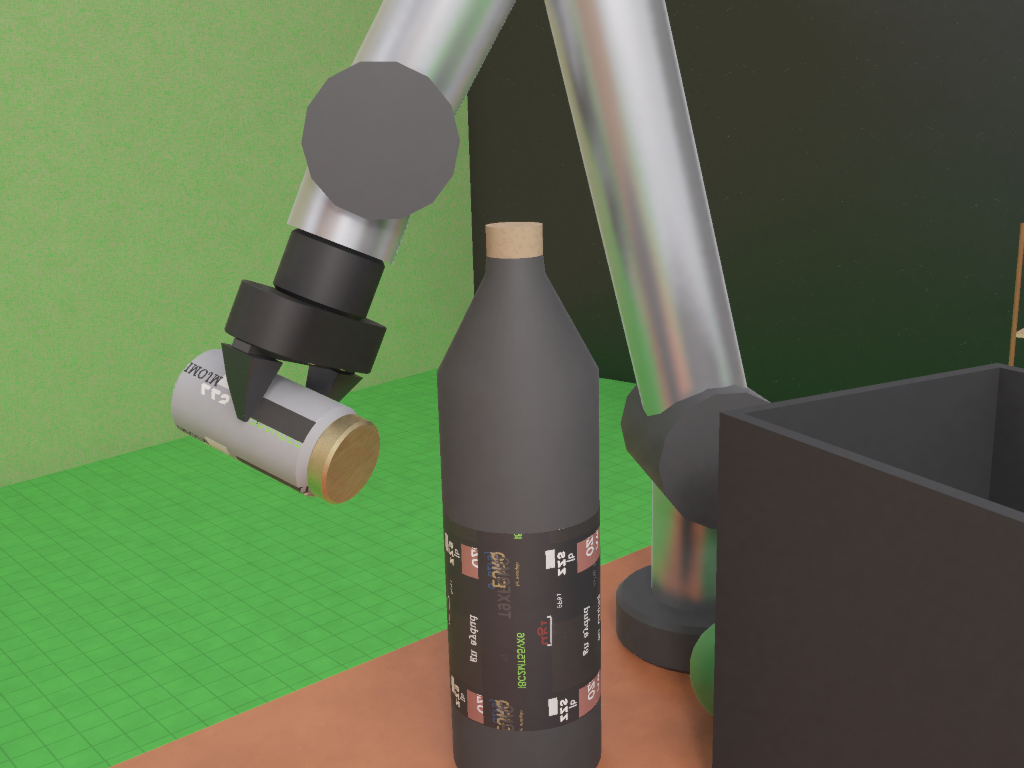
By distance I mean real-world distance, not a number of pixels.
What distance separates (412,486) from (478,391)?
2433 millimetres

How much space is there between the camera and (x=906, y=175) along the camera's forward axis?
126.79 inches

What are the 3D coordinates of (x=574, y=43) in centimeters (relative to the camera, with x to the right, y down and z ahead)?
(3.7, -20.4, 65.0)

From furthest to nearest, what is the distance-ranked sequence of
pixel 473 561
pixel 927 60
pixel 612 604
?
pixel 927 60 → pixel 612 604 → pixel 473 561

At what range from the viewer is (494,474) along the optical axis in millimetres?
560

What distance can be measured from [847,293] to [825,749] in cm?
308.0

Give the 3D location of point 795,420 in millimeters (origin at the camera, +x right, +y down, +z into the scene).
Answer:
(145, 19, 556)

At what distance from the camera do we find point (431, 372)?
4271 millimetres

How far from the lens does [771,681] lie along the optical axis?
0.534 metres

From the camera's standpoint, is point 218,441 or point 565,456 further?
point 218,441

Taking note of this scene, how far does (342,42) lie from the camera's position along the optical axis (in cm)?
374.9

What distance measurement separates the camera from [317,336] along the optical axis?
65.4 cm

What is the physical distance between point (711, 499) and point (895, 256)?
2.826 metres

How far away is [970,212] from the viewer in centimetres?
312.4

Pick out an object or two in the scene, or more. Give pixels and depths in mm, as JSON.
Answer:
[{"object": "bottle", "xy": [521, 519], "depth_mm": 563}]

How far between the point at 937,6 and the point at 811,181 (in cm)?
61.1

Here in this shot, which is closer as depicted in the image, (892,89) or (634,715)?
(634,715)

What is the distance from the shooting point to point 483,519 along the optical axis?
569 millimetres
